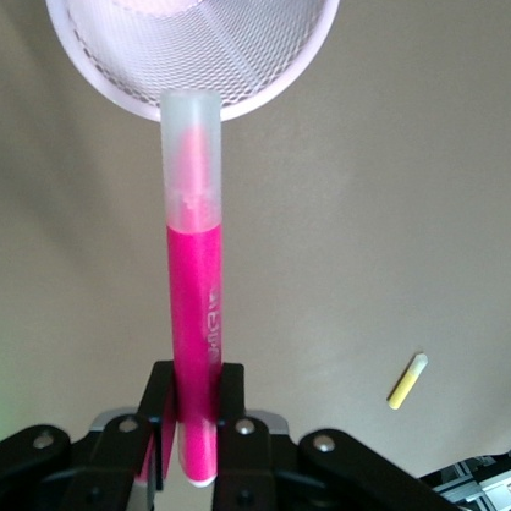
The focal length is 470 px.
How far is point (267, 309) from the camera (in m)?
0.441
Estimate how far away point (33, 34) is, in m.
0.224
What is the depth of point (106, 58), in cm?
16.2
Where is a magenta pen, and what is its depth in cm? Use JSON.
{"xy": [190, 113], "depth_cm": 11.7}
